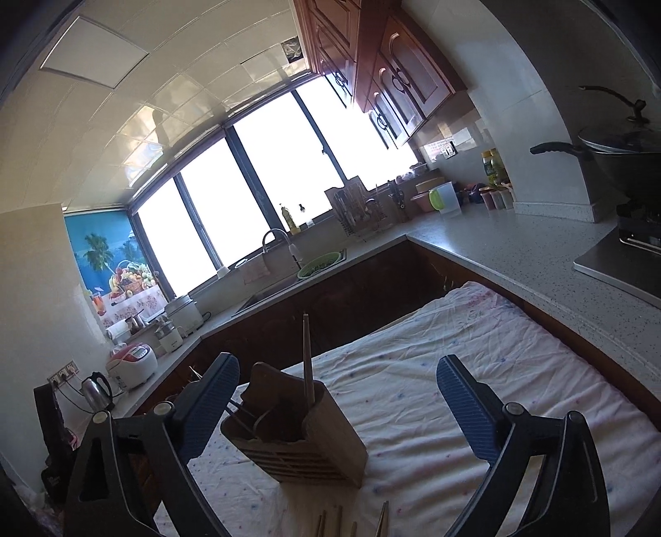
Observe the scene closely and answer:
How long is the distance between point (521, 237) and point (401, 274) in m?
0.82

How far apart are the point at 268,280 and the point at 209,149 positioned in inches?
53.21

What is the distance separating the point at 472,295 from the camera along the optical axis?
1.706 ft

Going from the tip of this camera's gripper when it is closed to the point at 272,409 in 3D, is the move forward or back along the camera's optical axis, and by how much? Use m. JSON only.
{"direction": "forward", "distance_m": 0.146}

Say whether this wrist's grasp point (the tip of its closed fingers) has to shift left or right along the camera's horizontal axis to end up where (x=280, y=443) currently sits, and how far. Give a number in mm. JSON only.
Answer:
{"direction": "left", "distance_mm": 63}

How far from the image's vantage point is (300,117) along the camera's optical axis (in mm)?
1793

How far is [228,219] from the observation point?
6.729ft

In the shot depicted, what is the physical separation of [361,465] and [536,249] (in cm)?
54.2

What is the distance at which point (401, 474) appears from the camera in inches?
9.38

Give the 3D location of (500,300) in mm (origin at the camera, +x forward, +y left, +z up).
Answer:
(453, -345, -37)

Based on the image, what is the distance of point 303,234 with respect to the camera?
1.84 meters

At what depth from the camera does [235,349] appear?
59.33 inches

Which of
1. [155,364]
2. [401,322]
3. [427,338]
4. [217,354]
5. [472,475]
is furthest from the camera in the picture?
[217,354]

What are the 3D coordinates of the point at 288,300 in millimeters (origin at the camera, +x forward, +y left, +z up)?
(1405, 263, -93)

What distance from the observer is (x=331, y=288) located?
1378 mm

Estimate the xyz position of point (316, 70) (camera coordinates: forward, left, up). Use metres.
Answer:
(1.522, 0.158, 1.726)

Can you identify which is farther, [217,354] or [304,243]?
[304,243]

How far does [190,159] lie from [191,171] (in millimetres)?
125

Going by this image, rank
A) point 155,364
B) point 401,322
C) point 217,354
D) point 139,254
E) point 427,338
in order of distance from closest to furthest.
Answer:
point 427,338
point 401,322
point 155,364
point 217,354
point 139,254

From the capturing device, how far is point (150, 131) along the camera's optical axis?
1231 mm

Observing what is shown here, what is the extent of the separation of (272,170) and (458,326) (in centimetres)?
194.9

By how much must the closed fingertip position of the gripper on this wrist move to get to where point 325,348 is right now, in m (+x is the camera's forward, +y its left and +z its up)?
(1.352, 0.063, -0.349)

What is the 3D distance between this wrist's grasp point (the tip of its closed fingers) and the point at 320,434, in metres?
0.16

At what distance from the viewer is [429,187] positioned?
1.54 metres

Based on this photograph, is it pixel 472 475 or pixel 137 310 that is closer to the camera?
pixel 472 475

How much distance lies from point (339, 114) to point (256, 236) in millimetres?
1264

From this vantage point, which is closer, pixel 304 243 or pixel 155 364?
pixel 155 364
